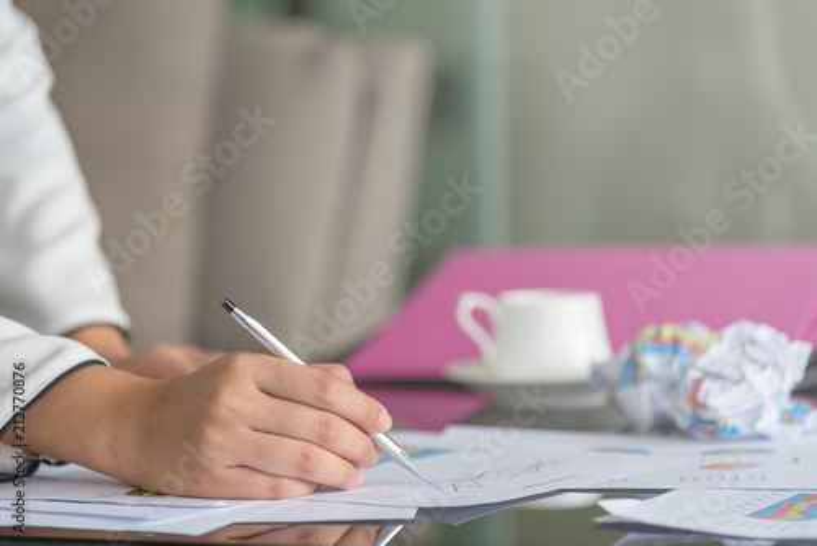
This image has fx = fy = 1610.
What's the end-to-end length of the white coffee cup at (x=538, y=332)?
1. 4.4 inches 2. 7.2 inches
1.
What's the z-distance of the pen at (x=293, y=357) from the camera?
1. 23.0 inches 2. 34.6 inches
2.
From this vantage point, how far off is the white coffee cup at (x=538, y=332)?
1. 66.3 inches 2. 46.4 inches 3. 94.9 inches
2.
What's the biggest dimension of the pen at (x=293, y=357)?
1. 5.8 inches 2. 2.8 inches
1.
